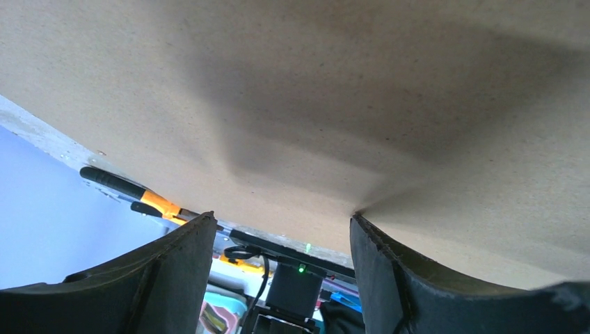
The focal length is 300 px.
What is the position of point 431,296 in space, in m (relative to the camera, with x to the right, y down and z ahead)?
(0.027, 0.026, 0.060)

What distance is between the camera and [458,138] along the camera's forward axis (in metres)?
0.072

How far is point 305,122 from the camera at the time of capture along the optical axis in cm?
8.8

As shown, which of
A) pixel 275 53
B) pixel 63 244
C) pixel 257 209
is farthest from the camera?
pixel 63 244

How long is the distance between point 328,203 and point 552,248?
0.092 meters

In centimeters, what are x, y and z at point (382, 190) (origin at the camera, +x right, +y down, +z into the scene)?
(3.2, 0.8, 11.5)

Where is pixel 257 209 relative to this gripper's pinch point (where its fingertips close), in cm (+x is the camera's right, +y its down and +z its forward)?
(-2.2, 0.4, 6.5)

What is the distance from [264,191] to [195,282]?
0.212 feet

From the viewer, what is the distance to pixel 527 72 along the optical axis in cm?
5.0

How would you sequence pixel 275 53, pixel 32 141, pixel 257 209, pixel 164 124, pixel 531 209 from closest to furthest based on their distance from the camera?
pixel 275 53 → pixel 531 209 → pixel 164 124 → pixel 257 209 → pixel 32 141

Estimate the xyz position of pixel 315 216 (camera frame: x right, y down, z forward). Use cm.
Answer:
(0.9, 2.8, 17.9)

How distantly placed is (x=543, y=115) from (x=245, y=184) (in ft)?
0.452

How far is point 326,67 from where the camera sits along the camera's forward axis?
2.50 inches

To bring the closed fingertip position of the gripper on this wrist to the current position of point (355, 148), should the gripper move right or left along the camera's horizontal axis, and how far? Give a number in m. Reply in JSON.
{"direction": "right", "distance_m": 0.025}

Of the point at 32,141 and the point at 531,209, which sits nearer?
the point at 531,209

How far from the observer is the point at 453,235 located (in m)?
0.134

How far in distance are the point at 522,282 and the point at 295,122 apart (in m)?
0.171

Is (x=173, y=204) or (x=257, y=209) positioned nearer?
(x=257, y=209)

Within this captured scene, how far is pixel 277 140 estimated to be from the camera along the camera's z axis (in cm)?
10.5

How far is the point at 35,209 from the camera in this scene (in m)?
0.317

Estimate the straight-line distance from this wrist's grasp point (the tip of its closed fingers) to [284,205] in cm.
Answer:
3.5

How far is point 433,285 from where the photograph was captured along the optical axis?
63 millimetres

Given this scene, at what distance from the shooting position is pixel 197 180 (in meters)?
0.202

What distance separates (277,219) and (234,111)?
0.445 ft

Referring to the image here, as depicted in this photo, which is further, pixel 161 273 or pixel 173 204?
pixel 173 204

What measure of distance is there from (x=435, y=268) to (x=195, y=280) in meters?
0.086

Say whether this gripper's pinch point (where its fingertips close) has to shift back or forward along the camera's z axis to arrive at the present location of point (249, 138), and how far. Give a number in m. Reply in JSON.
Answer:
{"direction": "back", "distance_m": 0.037}
